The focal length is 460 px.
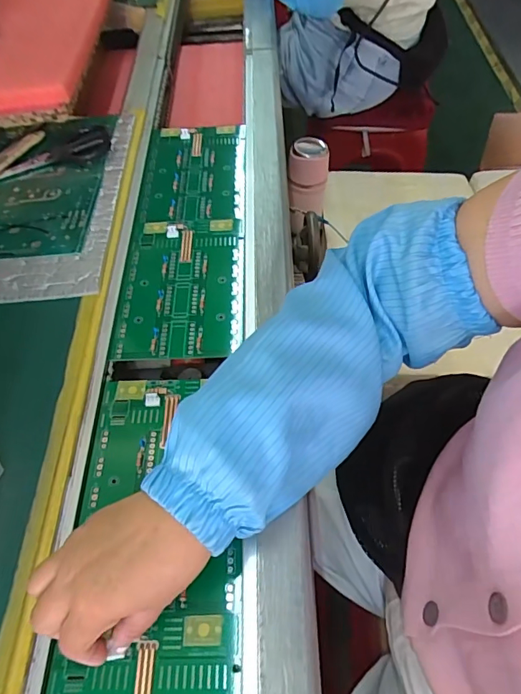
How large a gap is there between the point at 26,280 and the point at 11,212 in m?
0.11

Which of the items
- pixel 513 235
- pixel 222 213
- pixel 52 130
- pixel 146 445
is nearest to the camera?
pixel 513 235

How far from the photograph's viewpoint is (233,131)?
1.963ft

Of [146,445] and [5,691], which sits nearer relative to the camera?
[5,691]

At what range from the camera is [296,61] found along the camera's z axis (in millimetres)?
1001

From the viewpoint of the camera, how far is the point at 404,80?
1.01 metres

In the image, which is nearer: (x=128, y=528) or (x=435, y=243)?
(x=128, y=528)

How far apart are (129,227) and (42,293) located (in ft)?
0.40

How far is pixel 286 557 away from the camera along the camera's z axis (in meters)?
0.32

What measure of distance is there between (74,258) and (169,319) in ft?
0.39

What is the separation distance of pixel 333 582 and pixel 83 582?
35.1cm

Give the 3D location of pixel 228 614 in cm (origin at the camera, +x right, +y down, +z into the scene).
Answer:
(-2.2, 18.0, 30.6)

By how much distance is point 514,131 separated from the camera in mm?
1075

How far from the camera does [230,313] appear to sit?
0.44m

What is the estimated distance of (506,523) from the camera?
24.2 cm

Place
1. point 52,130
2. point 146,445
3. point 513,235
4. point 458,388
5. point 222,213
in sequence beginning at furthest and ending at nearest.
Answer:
point 52,130, point 222,213, point 458,388, point 146,445, point 513,235

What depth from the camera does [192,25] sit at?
908 mm

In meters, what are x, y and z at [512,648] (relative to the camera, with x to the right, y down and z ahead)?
(0.129, 0.154, 0.233)

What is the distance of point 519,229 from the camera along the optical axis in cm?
24.0

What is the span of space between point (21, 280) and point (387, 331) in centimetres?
35.8

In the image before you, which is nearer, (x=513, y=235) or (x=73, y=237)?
(x=513, y=235)

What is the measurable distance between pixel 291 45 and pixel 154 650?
113.4cm

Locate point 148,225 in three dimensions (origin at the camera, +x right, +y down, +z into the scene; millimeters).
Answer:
(-126, -136, 510)
